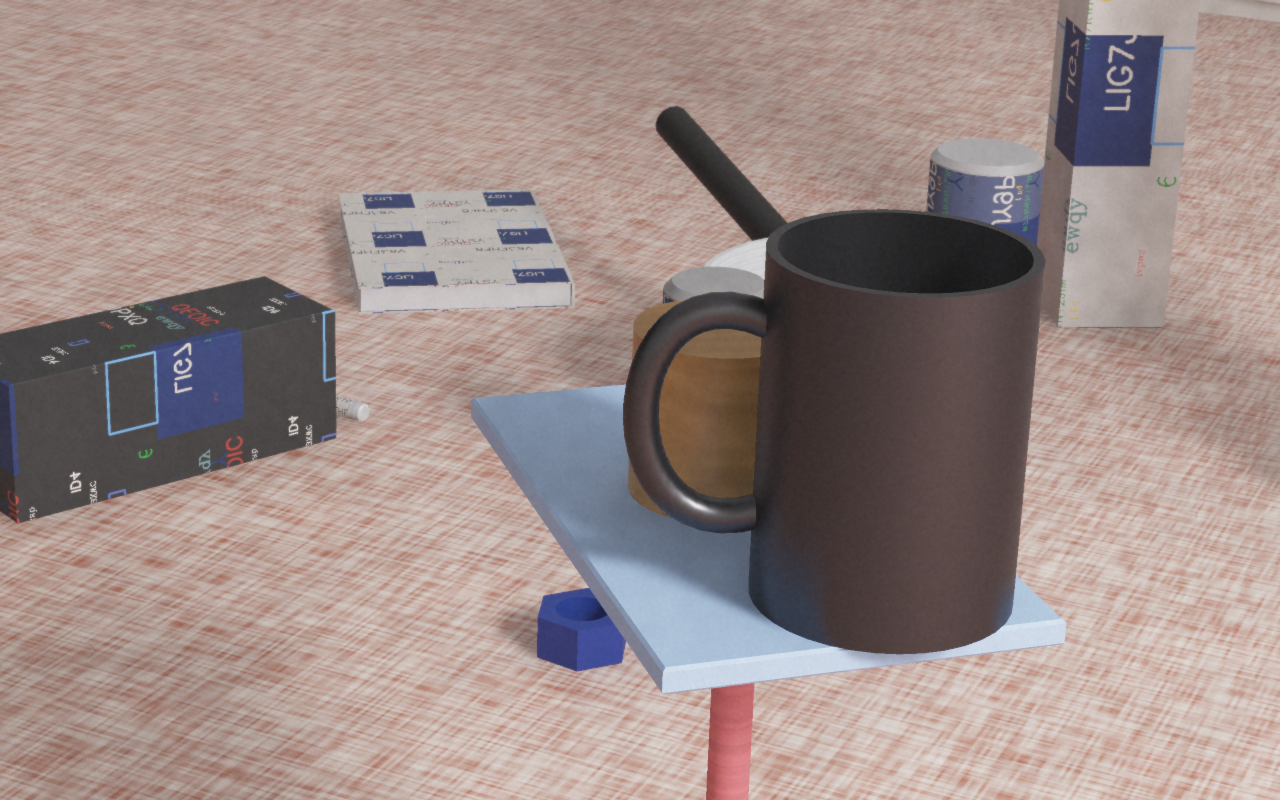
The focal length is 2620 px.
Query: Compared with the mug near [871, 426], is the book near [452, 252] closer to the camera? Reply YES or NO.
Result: NO.
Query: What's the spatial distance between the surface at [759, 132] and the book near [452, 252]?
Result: Approx. 1.4 ft.
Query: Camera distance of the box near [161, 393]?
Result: Approx. 4.3 ft.
